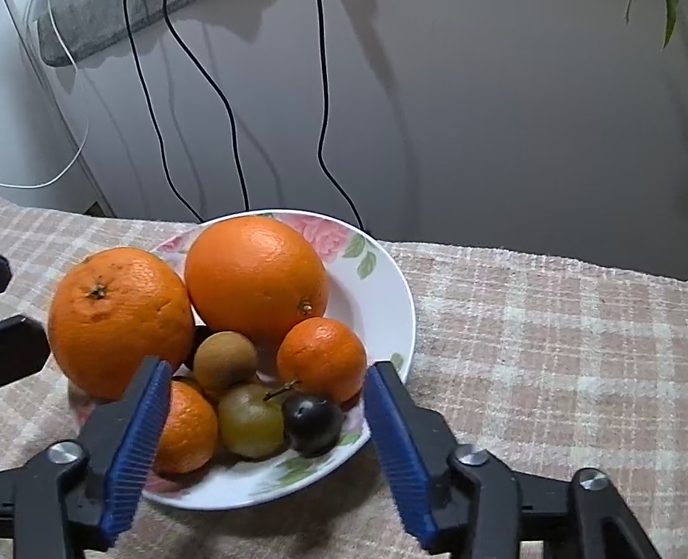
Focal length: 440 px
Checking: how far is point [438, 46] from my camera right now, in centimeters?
33.9
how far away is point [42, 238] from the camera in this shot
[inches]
13.7
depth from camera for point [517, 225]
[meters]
0.447
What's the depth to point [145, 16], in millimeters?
375
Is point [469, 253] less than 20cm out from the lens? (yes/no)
No
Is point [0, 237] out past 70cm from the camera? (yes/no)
No
